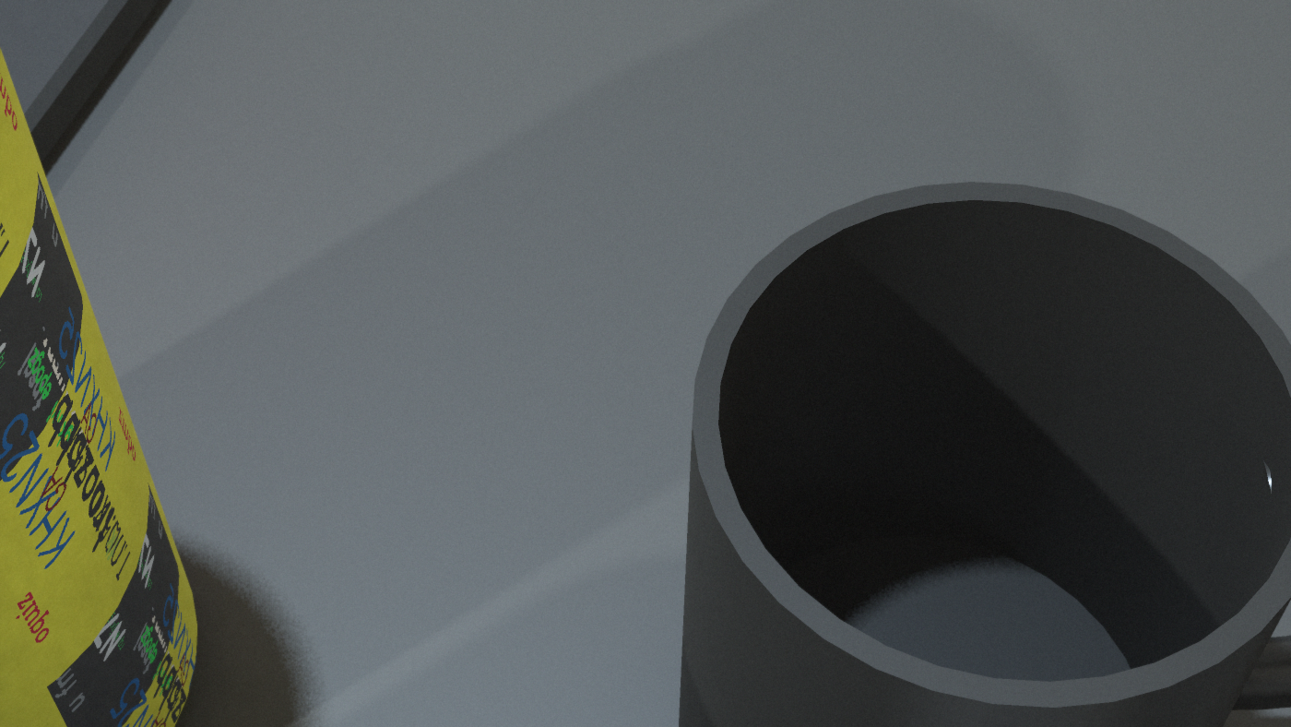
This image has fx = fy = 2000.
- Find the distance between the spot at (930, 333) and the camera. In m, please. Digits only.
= 0.270
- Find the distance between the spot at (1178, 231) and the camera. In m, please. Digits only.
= 0.355
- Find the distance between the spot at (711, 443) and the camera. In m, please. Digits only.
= 0.227
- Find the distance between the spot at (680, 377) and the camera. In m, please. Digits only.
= 0.335
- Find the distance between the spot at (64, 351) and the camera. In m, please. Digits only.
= 0.228
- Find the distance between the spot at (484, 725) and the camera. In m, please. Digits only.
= 0.297
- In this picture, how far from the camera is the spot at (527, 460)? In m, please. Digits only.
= 0.325
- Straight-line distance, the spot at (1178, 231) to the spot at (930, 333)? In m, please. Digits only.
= 0.104
